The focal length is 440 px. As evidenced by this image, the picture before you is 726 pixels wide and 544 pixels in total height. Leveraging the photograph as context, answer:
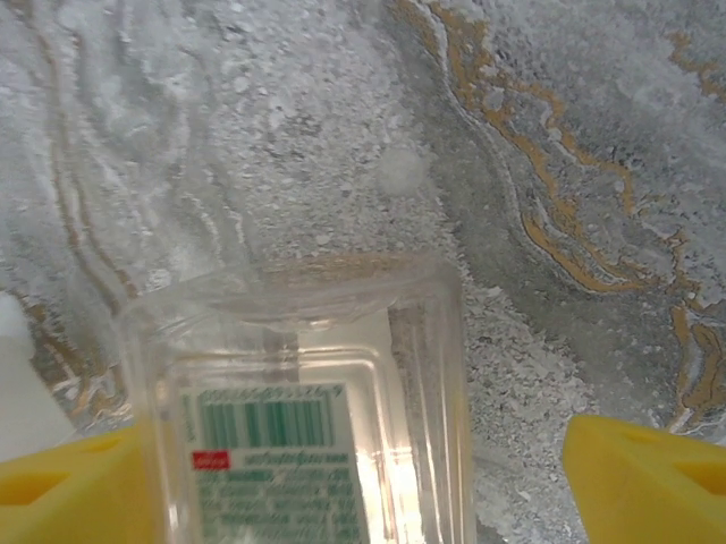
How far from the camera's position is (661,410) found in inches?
4.50

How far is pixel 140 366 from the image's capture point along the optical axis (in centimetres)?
12.9

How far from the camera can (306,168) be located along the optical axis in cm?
11.6

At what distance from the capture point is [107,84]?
11.9cm

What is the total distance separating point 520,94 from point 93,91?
0.113m

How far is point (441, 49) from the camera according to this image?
0.109 meters

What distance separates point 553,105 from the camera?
0.108m

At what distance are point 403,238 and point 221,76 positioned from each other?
6.4cm

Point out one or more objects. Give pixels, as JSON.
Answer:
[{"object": "clear square-sided bottle", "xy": [305, 397]}]

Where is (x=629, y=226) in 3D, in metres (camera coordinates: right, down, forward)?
(0.066, -0.012, 0.109)

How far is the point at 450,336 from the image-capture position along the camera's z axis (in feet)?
0.387

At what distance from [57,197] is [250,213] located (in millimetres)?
58

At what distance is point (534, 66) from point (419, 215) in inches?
1.79

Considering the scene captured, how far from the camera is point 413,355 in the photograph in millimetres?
120

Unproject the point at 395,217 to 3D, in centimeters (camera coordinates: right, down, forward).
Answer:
(0.8, -1.4, 11.5)
